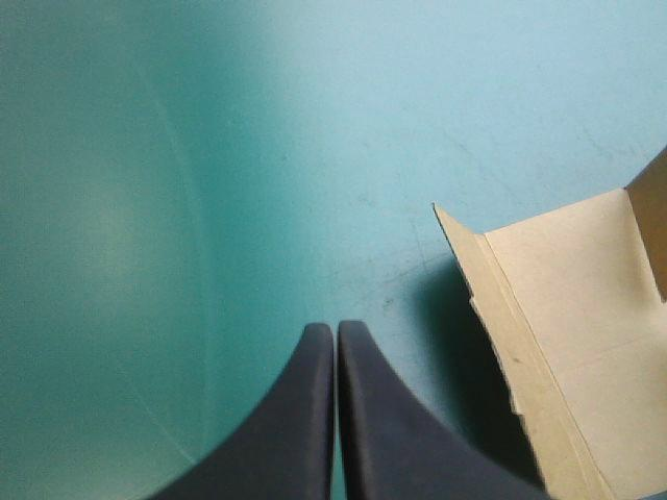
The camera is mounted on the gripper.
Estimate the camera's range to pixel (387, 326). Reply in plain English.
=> The z-distance from the camera to pixel (387, 326) is 34.6 cm.
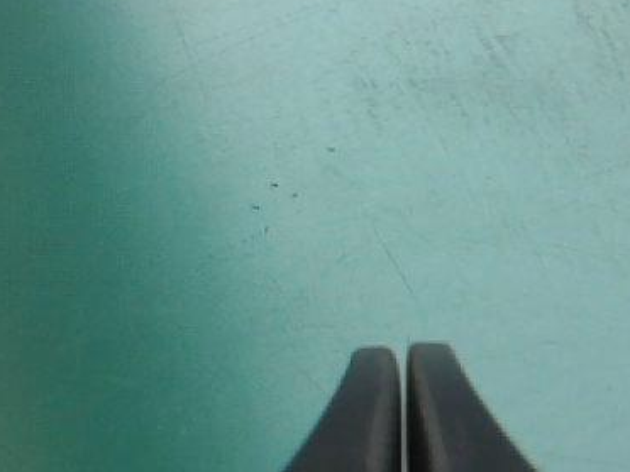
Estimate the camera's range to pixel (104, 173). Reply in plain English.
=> The z-distance from the camera to pixel (104, 173) is 36.3 cm.
